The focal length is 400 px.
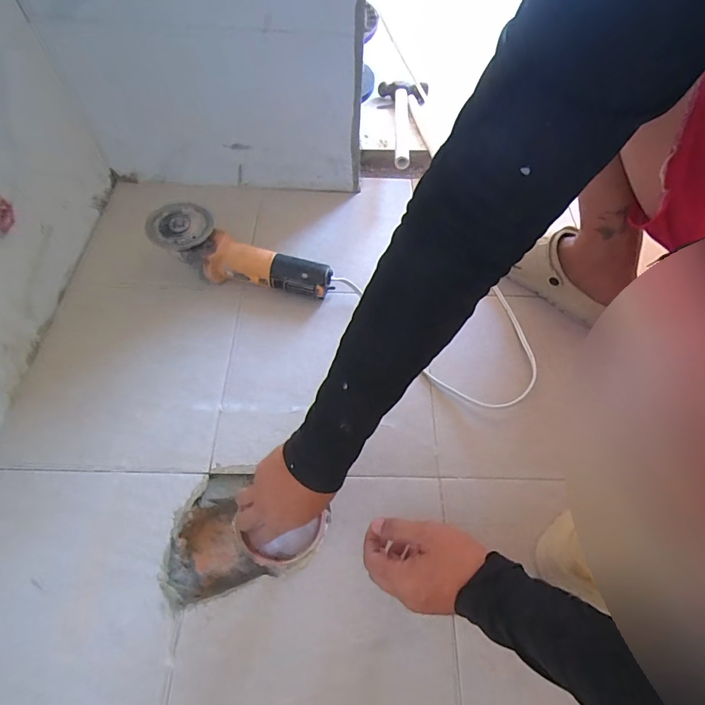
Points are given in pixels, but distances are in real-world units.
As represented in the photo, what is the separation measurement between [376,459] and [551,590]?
23.5 cm

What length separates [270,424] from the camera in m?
0.539

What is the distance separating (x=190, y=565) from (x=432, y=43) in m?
1.566

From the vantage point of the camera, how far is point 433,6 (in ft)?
4.010

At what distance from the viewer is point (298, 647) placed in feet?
1.372

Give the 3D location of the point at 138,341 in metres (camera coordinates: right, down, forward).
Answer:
(-0.315, -0.016, 0.593)

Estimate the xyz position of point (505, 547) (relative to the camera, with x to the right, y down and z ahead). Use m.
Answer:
(0.179, 0.228, 0.471)

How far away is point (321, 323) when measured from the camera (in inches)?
24.63

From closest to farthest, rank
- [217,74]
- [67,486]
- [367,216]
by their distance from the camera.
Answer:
1. [67,486]
2. [217,74]
3. [367,216]

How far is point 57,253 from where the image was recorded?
1.981ft

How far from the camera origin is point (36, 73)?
55.0 centimetres

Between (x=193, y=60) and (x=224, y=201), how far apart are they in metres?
0.218

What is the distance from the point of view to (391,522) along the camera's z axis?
1.320ft

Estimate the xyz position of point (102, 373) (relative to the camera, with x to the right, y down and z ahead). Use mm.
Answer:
(-348, 29, 561)

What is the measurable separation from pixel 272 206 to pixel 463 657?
0.730 m

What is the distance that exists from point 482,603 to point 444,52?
1.594 m

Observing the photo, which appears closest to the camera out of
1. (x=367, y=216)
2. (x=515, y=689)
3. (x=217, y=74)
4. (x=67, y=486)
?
(x=515, y=689)

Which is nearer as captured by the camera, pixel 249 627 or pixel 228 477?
pixel 249 627

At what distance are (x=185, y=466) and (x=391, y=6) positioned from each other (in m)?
1.312

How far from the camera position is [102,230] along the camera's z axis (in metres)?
0.667

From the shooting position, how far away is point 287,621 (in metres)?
0.428

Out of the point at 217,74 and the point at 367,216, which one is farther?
the point at 367,216

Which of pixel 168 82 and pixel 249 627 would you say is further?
pixel 168 82
